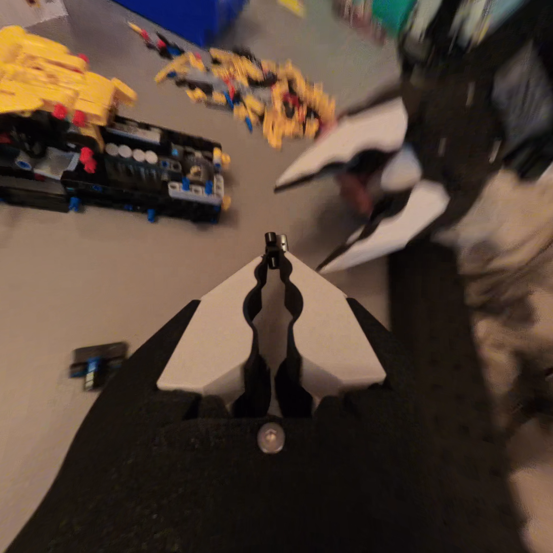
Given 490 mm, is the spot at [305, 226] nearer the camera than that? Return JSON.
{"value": true}
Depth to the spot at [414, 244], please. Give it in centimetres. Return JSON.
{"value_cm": 27.4}
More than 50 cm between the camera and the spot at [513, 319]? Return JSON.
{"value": false}
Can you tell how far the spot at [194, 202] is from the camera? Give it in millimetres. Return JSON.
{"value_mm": 181}
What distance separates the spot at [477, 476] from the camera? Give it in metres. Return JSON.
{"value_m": 0.048}
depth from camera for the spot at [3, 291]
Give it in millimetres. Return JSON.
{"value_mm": 131}
